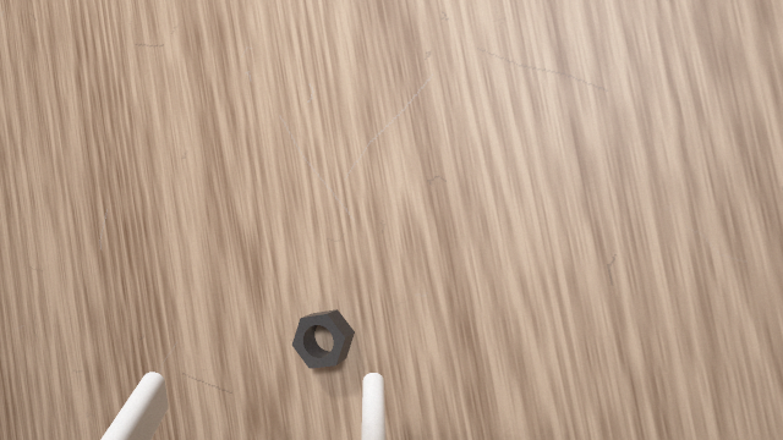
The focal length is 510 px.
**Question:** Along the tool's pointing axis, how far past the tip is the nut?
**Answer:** roughly 83 mm

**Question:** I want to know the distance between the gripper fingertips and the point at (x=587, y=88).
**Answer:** roughly 139 mm

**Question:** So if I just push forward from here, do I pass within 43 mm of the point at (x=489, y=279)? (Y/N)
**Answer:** N

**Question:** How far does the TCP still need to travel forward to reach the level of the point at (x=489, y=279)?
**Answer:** roughly 75 mm

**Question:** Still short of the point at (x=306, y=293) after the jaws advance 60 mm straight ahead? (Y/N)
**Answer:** Y

